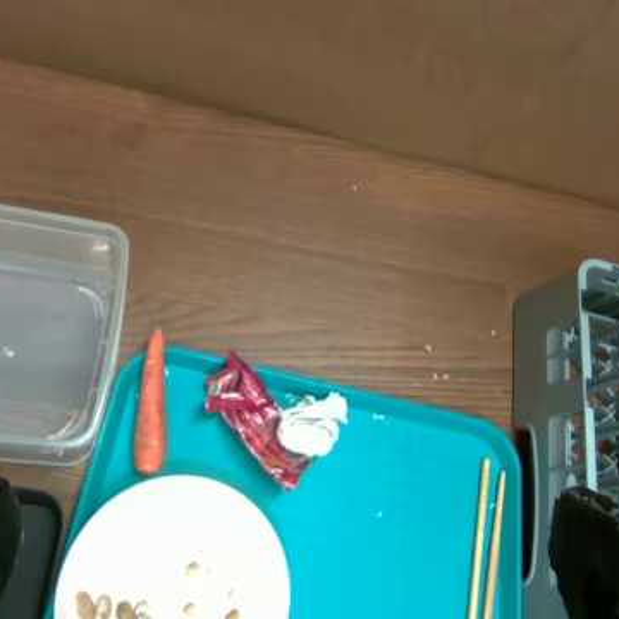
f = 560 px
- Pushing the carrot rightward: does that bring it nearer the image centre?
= yes
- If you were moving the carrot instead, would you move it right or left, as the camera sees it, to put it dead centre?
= right
